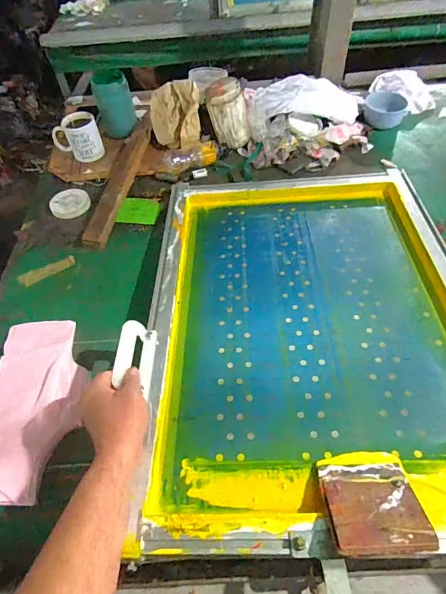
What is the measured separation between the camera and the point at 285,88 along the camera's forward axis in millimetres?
1094

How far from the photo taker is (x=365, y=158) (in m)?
1.018

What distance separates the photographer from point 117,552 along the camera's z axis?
402 mm

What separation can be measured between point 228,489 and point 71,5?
2183 millimetres

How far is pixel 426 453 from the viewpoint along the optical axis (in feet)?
1.650

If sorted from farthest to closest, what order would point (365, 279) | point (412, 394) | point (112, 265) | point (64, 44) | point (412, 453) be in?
point (64, 44), point (112, 265), point (365, 279), point (412, 394), point (412, 453)

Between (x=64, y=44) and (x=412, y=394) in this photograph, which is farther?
(x=64, y=44)

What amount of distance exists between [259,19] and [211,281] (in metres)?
1.442

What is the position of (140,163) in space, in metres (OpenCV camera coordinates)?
(-0.214, -0.349, 1.020)

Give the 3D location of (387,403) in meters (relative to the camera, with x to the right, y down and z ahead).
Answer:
(0.234, 0.152, 0.556)

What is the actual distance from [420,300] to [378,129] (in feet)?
2.116

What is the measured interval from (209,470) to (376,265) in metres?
0.479

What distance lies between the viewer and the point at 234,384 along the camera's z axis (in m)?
0.592

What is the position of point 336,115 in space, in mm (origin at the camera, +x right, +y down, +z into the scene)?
(309, -495, 1064)

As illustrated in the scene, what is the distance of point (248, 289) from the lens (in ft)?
2.370

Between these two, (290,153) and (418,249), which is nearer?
(418,249)

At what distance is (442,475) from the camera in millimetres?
482

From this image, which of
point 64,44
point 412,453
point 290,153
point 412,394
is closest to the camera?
point 412,453

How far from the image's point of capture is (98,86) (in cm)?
101.4

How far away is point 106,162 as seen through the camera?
1055 mm

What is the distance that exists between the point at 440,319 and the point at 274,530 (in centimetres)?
42.4

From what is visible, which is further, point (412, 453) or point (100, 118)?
point (100, 118)

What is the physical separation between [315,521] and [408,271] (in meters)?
0.470
